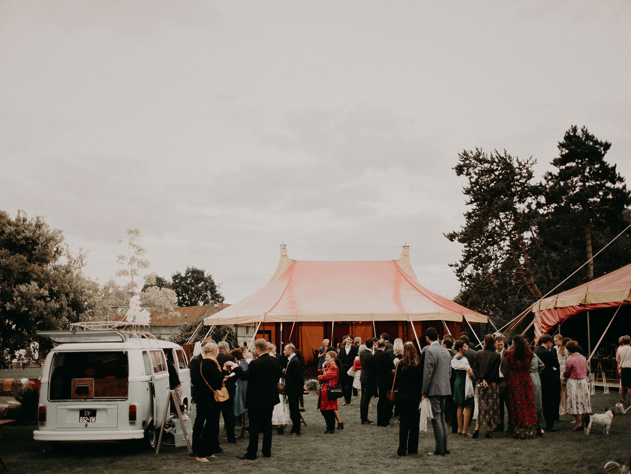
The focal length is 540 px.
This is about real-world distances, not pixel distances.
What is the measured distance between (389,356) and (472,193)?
2020cm

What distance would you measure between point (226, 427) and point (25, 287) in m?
4.68

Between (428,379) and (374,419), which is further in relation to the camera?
(374,419)

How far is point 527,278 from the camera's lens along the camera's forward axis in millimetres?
27449

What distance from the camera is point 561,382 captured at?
33.3 ft

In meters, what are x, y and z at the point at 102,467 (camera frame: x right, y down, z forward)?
(-2.51, 2.71, 6.39)

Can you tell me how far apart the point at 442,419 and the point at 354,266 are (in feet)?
48.9

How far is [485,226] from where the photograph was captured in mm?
27870

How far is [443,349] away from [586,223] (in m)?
22.2

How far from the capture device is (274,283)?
20706 millimetres

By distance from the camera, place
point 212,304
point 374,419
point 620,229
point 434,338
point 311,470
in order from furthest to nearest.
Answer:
point 212,304
point 620,229
point 374,419
point 434,338
point 311,470

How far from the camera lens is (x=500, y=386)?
28.7 feet

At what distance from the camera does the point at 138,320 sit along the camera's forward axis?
897 centimetres

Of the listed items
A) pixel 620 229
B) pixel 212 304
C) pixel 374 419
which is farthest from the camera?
pixel 212 304

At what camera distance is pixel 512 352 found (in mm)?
8526

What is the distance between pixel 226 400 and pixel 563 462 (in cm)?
430

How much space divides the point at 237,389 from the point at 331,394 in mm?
1603

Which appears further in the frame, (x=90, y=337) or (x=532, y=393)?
(x=532, y=393)

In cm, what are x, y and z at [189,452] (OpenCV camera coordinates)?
(-172, 292, 736)

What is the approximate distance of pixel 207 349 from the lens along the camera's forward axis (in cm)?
717

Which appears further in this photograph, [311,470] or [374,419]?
[374,419]

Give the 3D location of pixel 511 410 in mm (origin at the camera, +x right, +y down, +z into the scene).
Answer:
(3059, 2716, 8525)

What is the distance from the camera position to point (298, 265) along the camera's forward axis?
22042 mm
